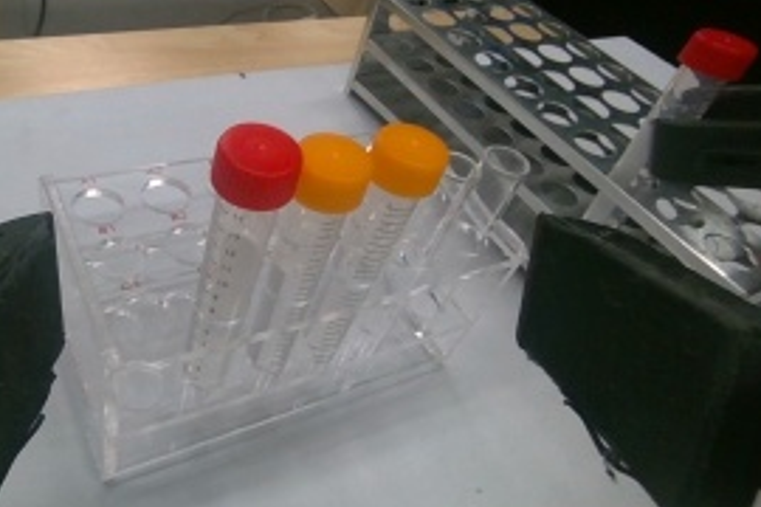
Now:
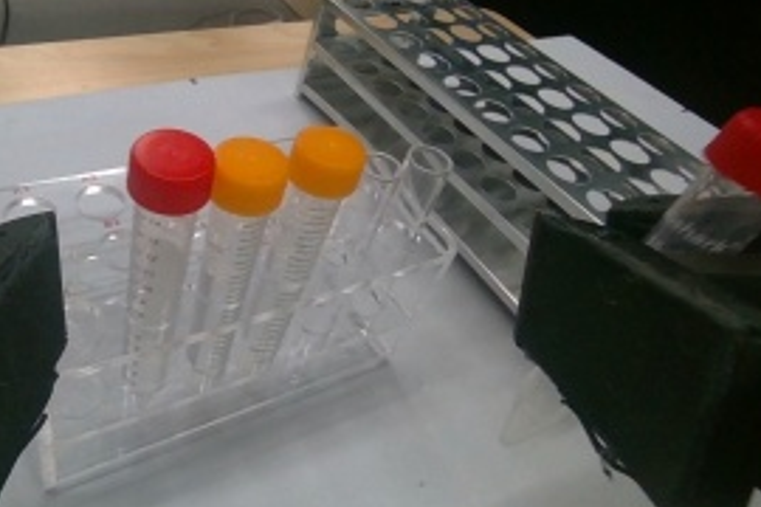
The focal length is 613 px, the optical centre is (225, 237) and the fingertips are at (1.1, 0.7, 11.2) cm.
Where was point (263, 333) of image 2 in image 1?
[325, 332]
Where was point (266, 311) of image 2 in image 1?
[334, 310]
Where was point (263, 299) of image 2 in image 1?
[330, 298]
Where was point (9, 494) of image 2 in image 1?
[68, 485]
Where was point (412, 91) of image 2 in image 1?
[468, 90]
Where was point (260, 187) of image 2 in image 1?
[344, 184]
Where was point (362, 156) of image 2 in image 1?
[444, 155]
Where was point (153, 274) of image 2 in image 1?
[229, 269]
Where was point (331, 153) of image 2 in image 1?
[413, 152]
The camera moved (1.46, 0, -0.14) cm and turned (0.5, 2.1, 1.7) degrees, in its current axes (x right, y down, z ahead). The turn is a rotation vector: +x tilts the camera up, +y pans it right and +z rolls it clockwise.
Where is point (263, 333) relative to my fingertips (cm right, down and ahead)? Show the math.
Same point in image 1: (325, 332)
Lens distortion: small
Corrected for the turn = (325, 332) rotated by (-0.5, -2.1, -1.7) degrees = (305, 334)
Parallax in x = 305 - 263 = 42 px
Pixels from centre = 305 - 225 = 80 px
Depth = (focal length * move right - pixels from centre * move ahead) / parallax = (613 * 1.46 - 80 * (-0.14)) / 42 = (894.98 - (-11.2)) / 42 = 906.18 / 42 = 21.6 cm
Right of the camera = (x - centre x) * depth / focal length = (263 - 225) * 21.6 / 613 = 1.3 cm
Down from the camera = (y - centre y) * depth / focal length = (333 - 237) * 21.6 / 613 = 3.4 cm
From the fingertips = (right, down, depth) - fingertips = (1.3, 3.4, 21.6) - (1.1, 0.7, 11.2) = (0.2, 2.7, 10.4) cm
Would closing now pinch that exact spot? no
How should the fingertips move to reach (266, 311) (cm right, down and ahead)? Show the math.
Same point in image 1: (334, 310)
Lens distortion: small
Corrected for the turn = (334, 310) rotated by (-0.5, -2.1, -1.7) degrees = (313, 312)
Parallax in x = 313 - 266 = 47 px
Pixels from centre = 313 - 225 = 88 px
Depth = (focal length * move right - pixels from centre * move ahead) / parallax = (613 * 1.46 - 88 * (-0.14)) / 47 = (894.98 - (-12.32)) / 47 = 907.3 / 47 = 19.3 cm
Right of the camera = (x - centre x) * depth / focal length = (266 - 225) * 19.3 / 613 = 1.3 cm
Down from the camera = (y - centre y) * depth / focal length = (311 - 237) * 19.3 / 613 = 2.3 cm
From the fingertips = (right, down, depth) - fingertips = (1.3, 2.3, 19.3) - (1.1, 0.7, 11.2) = (0.2, 1.6, 8.1) cm
Would closing now pinch that exact spot? no
